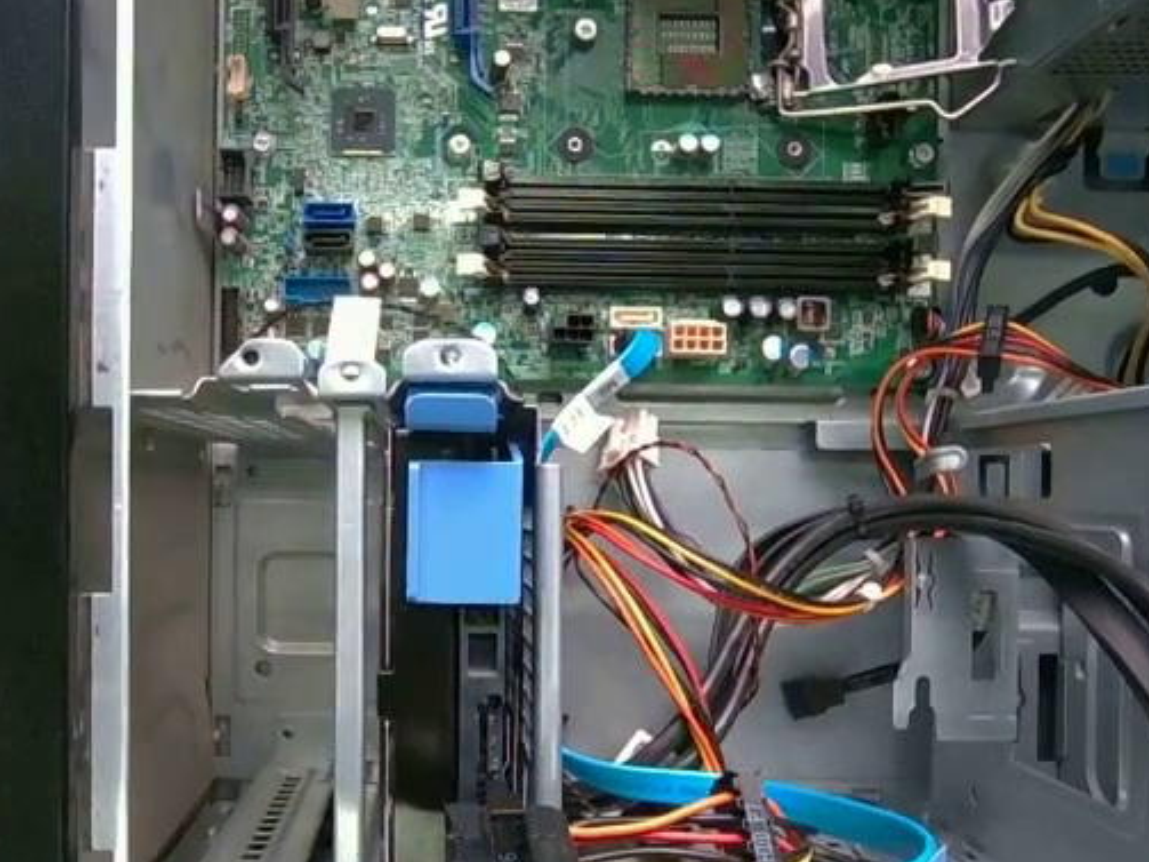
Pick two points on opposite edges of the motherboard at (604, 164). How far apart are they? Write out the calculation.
Physical span ≈ 24.4 cm
Endpoints: (220, 164), (939, 164)
Span in the image = 939 - 220 = 719 px
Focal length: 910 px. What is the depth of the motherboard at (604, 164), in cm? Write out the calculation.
Distance = focal length × physical span / span in the image = 910 × 24.4 / 719 = 30.9 cm
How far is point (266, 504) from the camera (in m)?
0.319
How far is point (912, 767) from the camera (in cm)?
32.1
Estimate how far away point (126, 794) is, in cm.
15.6
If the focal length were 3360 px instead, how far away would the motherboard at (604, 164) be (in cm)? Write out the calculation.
Distance = focal length × physical span / span in the image = 3360 × 24.4 / 719 = 114.0 cm
